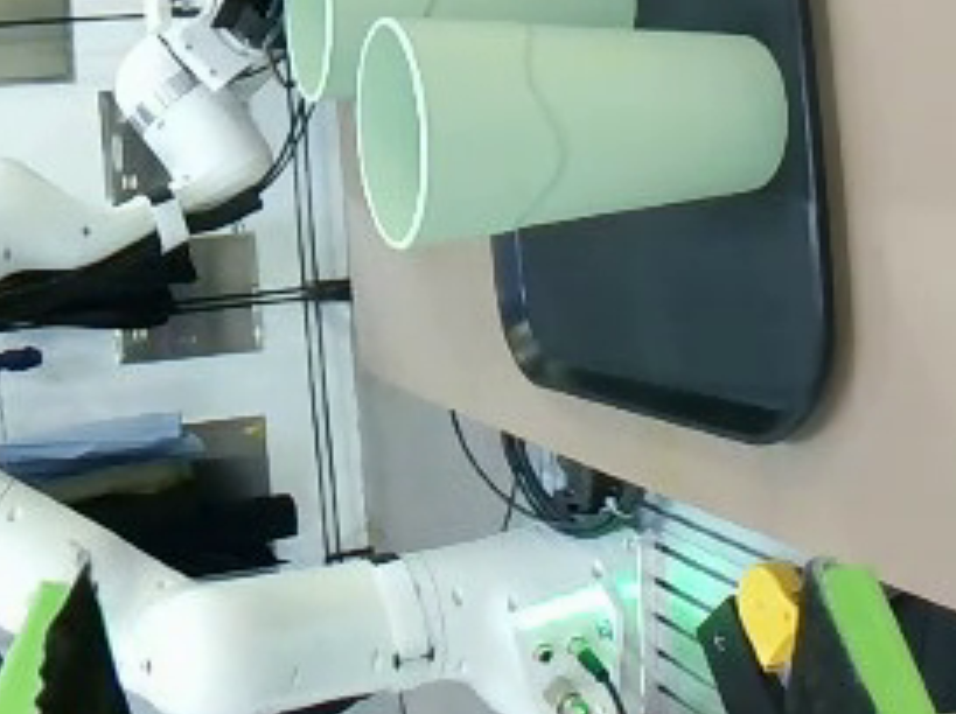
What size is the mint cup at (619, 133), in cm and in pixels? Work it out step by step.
Actual span ~ 17.2 cm
Edge pixels: (358, 133), (786, 133)
Span in the image = 786 - 358 = 428 px
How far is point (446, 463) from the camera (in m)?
3.650
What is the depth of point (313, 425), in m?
4.351
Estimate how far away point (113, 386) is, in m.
4.152
